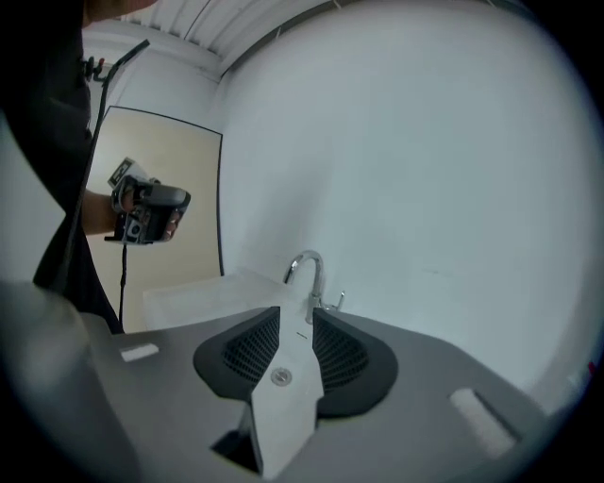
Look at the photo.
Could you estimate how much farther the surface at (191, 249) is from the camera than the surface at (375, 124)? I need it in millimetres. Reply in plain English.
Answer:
The gap is 445 millimetres.
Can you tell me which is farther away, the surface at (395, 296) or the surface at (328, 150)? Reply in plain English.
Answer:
The surface at (328, 150), I'd say.
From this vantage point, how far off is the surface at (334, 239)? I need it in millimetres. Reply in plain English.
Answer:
It's about 462 millimetres away.
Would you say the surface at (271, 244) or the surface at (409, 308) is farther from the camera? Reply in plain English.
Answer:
The surface at (271, 244) lies farther out.
